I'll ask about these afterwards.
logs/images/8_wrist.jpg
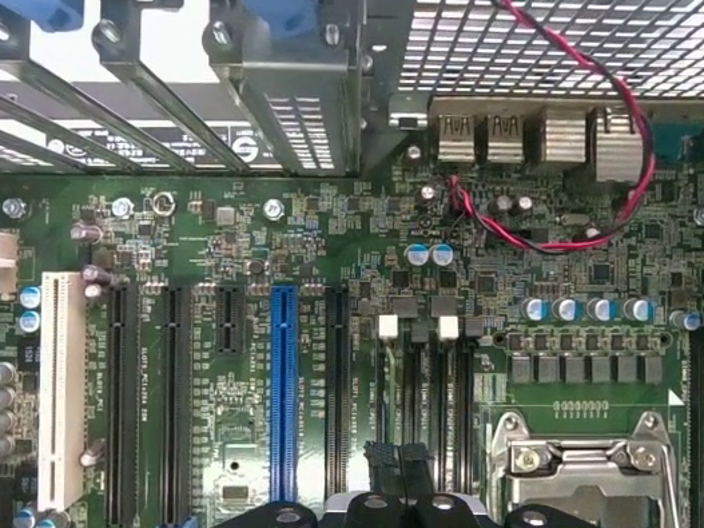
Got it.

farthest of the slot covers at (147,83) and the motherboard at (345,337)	the motherboard
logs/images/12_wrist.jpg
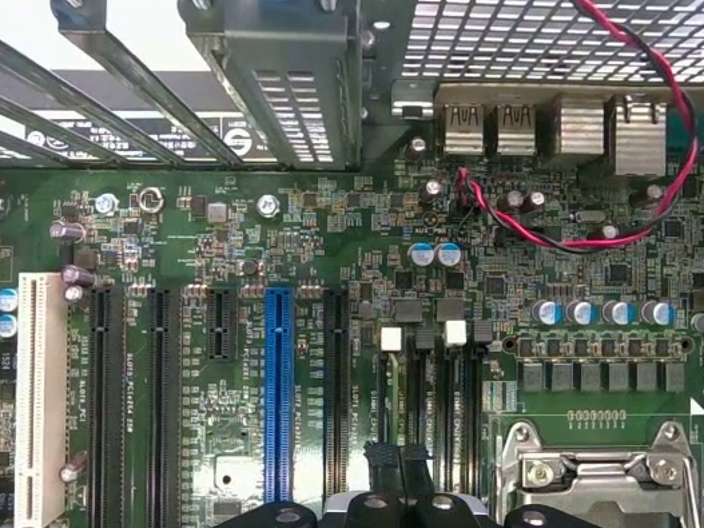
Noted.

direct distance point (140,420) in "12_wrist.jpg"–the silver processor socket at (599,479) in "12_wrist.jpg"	16.5 cm
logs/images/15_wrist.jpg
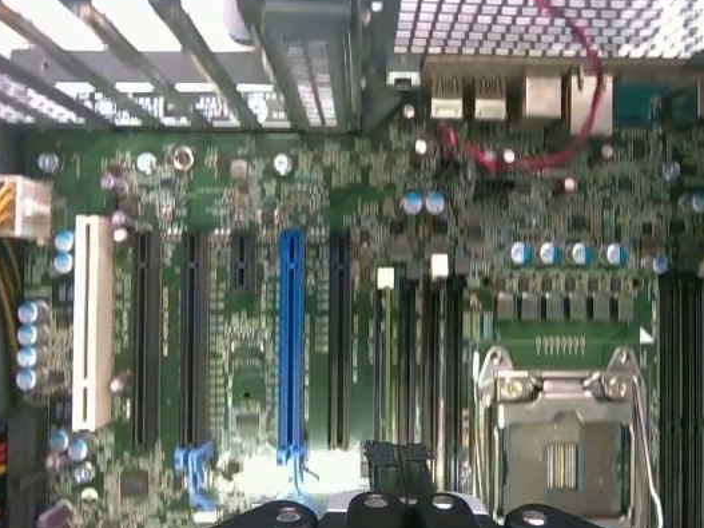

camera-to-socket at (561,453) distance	22.0 cm
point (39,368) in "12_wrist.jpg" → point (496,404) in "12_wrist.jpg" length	15.8 cm
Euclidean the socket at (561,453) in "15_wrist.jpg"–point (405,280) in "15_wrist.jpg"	10.0 cm
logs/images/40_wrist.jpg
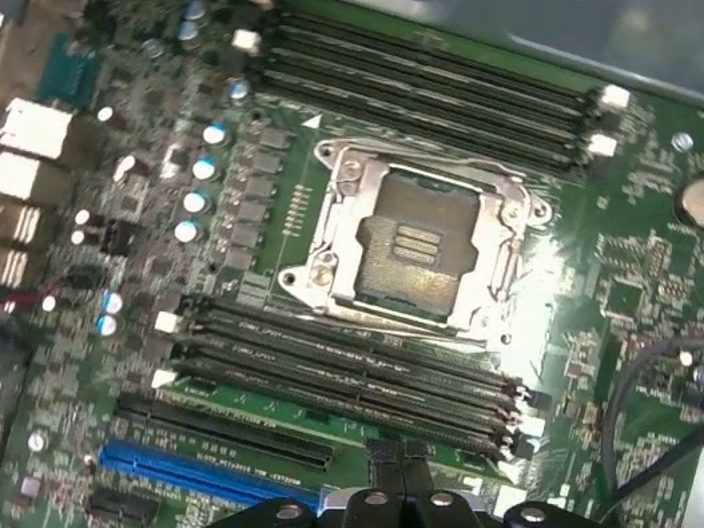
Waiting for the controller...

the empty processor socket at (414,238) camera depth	21.8 cm
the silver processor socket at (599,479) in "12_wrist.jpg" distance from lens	18.2 cm
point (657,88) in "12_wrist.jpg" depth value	15.7 cm
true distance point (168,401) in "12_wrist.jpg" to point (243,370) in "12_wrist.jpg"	2.9 cm
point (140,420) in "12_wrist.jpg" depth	19.1 cm
